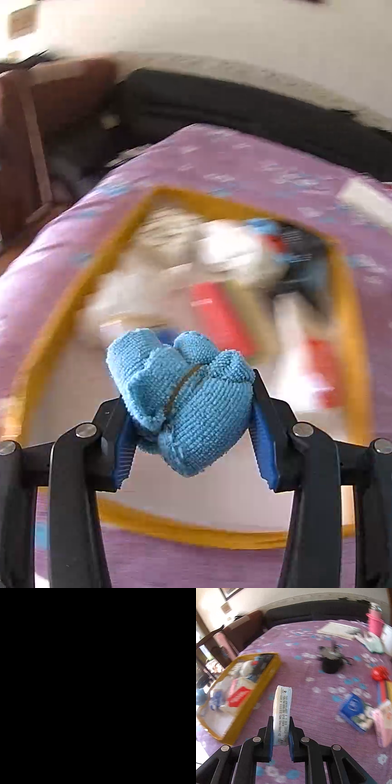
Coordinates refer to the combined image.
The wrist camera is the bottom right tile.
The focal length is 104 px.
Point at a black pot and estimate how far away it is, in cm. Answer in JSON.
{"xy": [331, 661], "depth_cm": 22.7}
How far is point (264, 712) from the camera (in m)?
0.249
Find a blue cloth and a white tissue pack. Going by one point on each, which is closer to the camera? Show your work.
Blue cloth: at (200, 694), depth ~ 21.4 cm
White tissue pack: at (282, 710), depth ~ 9.7 cm
Comparison: 9.7 < 21.4
Closer to the camera: white tissue pack
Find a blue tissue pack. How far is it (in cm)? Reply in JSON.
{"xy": [354, 710], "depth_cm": 15.2}
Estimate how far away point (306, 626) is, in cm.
53.0
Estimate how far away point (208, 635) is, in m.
0.675
